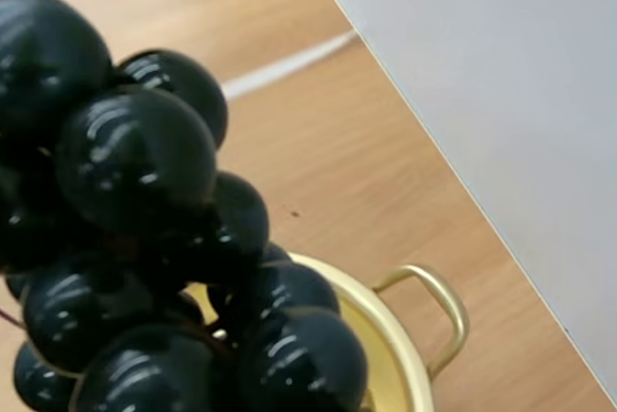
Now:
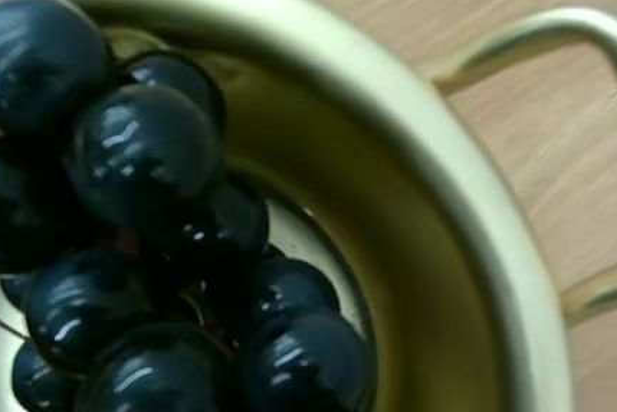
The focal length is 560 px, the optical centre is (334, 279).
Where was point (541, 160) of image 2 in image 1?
[444, 324]
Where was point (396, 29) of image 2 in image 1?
[369, 266]
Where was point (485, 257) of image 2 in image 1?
[394, 346]
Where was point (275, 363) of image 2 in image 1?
moved
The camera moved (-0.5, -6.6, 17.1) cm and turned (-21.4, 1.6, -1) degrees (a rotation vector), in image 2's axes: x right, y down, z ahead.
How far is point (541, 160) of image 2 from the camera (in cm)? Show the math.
In image 1: (444, 324)
Lens distortion: small
Corrected for the turn = (444, 324) rotated by (21.4, -1.6, 1) degrees = (433, 112)
Parallax in x = 433 - 541 = -108 px
Pixels from centre = 433 - 334 = 99 px
Depth = (focal length · move right - pixels from centre · move ahead) / parallax = (560 · (-0.5) - 99 · 17.1) / (-108) = (-280 - 1692.9) / (-108) = -1972.9 / (-108) = 18.3 cm
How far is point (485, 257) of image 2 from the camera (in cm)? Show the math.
In image 1: (394, 346)
Lens distortion: small
Corrected for the turn = (394, 346) rotated by (21.4, -1.6, 1) degrees = (380, 134)
Parallax in y = 134 - 257 = -123 px
Pixels from centre = 134 - 279 = -145 px
Depth = (focal length · move down - pixels from centre · move ahead) / parallax = (560 · (-6.6) - (-145) · 17.1) / (-123) = (-3696 - (-2479.5)) / (-123) = -1216.5 / (-123) = 9.9 cm
